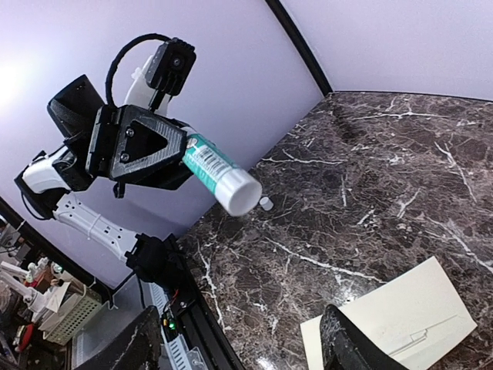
Of the two ends of the x-interval covering the envelope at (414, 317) and the small bottle at (233, 186), which, right or left, is set by the envelope?

right

If the screen darkens row by row starting at the bottom, which of the envelope or the small bottle at (233, 186) goes dark first?

the envelope

To crop the small bottle at (233, 186) out of this picture while leaving the envelope in, which edge, left or right, should the crop come from?

left

With scissors working up from the picture's bottom, which of the envelope or the small bottle at (233, 186) do they reach first?

the envelope

Would the camera flash's light be weaker by the time it reached the envelope than at the small bottle at (233, 186)?

yes

If the envelope and the small bottle at (233, 186) were towed in a line straight toward the camera, would the envelope be in front?

no

